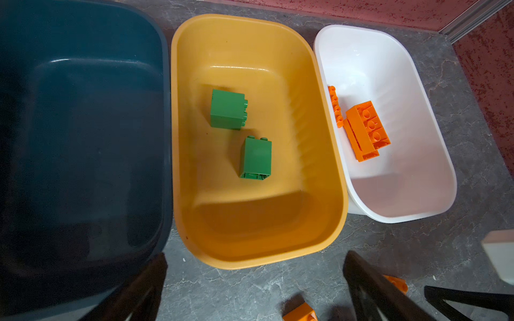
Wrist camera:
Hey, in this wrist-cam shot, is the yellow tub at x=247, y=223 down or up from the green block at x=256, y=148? Down.
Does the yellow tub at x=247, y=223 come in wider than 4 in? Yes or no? Yes.
